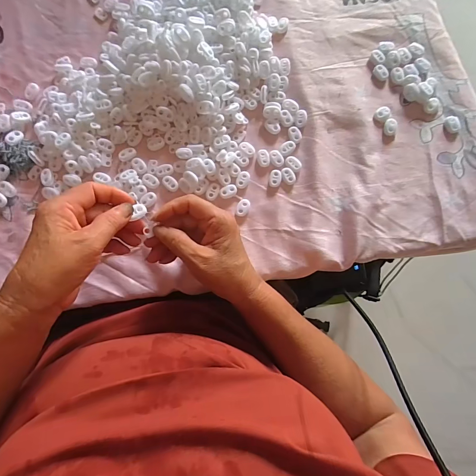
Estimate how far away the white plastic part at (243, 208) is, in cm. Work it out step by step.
Opposite edges: (242, 198), (242, 217)
Physical size ~ 2.3 cm
Size in the image = 217 - 198 = 19 px
Focal length ~ 310 px
Depth = focal length * physical size / size in the image = 310 * 2.3 / 19 = 37.5 cm
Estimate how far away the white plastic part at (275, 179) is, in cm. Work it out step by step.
Opposite edges: (275, 169), (275, 187)
Physical size ~ 2.3 cm
Size in the image = 187 - 169 = 18 px
Depth = focal length * physical size / size in the image = 310 * 2.3 / 18 = 39.6 cm
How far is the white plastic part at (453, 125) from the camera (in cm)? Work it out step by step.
Opposite edges: (452, 115), (452, 134)
Physical size ~ 2.4 cm
Size in the image = 134 - 115 = 19 px
Depth = focal length * physical size / size in the image = 310 * 2.4 / 19 = 39.2 cm
